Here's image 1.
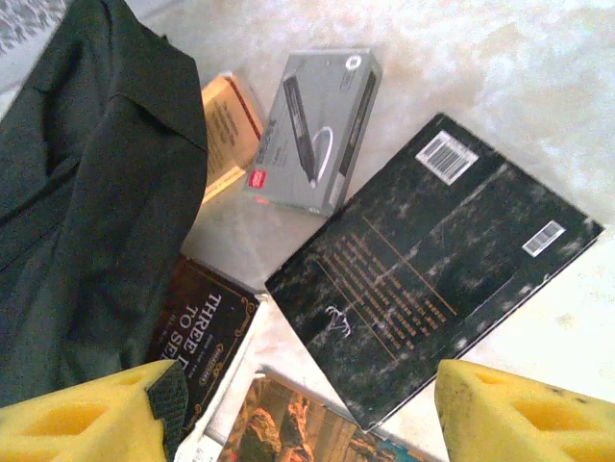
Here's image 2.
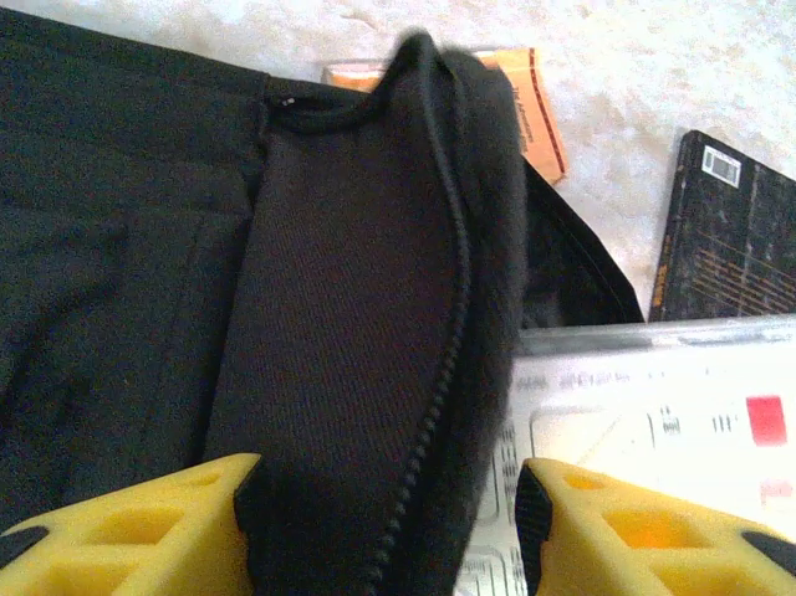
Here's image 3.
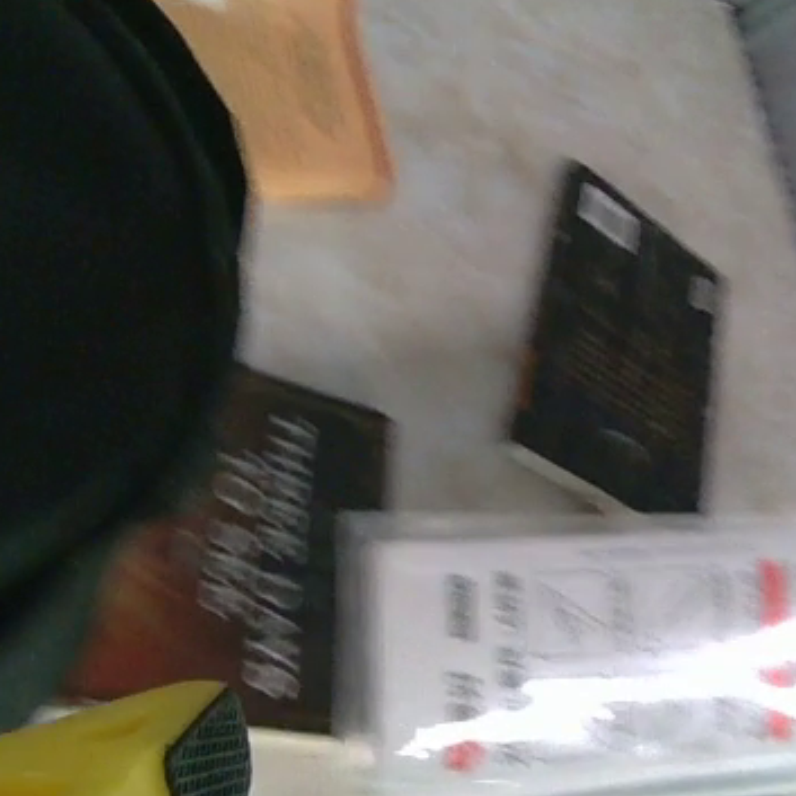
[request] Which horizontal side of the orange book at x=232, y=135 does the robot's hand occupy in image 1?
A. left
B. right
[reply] B.
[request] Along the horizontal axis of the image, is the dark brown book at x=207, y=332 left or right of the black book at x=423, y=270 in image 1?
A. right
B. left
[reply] B.
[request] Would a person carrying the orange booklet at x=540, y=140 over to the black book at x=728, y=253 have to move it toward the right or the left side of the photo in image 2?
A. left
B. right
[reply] B.
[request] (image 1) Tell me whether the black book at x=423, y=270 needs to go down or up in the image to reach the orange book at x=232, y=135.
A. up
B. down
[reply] A.
